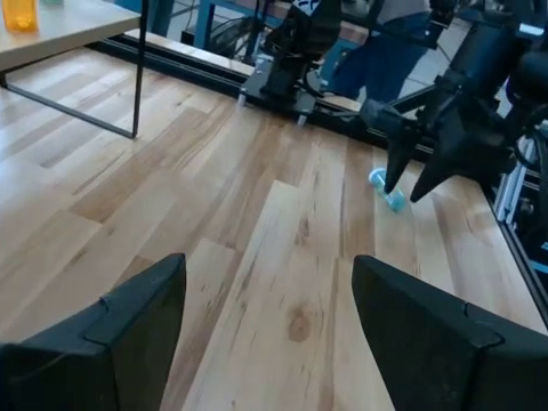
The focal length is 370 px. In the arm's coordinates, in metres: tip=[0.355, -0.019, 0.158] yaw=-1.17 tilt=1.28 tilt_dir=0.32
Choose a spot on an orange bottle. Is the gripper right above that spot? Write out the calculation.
Orange bottle: pixel (16, 23)
Where the gripper would land: below the picture
Error right in the picture ~ -0.182 m
Error up in the picture ~ 0.231 m
Picture right, in the arm's axes = (cos(yaw), sin(yaw)) = (cos(-1.17), sin(-1.17)) = (0.390, -0.921)
Picture up, in the arm's axes = (-sin(yaw), cos(yaw)) = (0.921, 0.390)
Move = error right * picture right + error up * picture up = -0.182 * (0.390, -0.921) + 0.231 * (0.921, 0.390) = (0.142, 0.258) m
Target = tip + move = (0.355, -0.019) + (0.142, 0.258) = (0.497, 0.239) m
Length of the move = sqrt(0.142**2 + 0.258**2) = 0.294 m
Lined up (within 0.02 m)? 0.294 >= 0.02, so no
